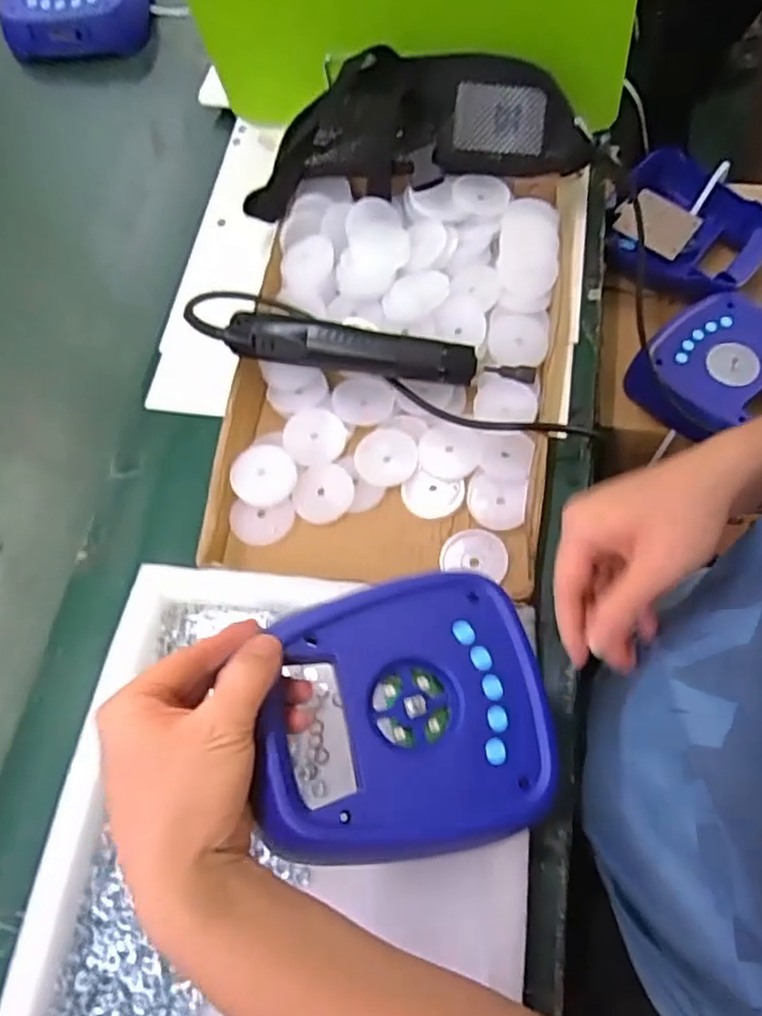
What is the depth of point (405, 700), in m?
0.355
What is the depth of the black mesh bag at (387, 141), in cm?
57.7
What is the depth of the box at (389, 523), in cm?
54.4
